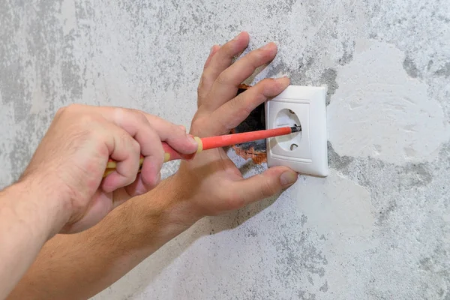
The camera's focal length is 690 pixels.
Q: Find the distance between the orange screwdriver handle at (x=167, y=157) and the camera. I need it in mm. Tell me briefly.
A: 563 mm.
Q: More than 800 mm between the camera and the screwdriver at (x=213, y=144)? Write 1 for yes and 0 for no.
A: 0
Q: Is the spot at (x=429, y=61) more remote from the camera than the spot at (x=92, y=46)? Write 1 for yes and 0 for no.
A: 0
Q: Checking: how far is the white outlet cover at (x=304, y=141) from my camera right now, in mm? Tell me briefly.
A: Approximately 619 mm.
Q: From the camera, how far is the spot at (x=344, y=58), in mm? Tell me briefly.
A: 586 mm, roughly.
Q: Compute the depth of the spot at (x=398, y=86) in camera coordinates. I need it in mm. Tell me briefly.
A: I'd say 554 mm.
